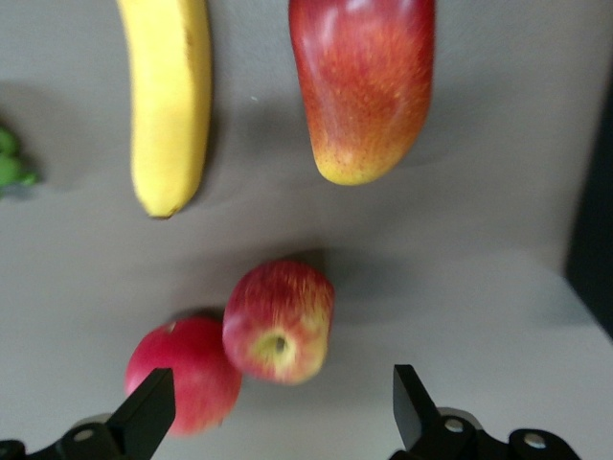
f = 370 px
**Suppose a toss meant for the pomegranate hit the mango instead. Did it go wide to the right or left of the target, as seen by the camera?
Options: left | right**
right

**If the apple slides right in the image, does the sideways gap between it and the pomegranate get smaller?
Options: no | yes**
no

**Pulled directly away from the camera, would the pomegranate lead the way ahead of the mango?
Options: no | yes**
yes

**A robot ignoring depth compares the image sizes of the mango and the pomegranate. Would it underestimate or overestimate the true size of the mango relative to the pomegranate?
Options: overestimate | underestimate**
overestimate

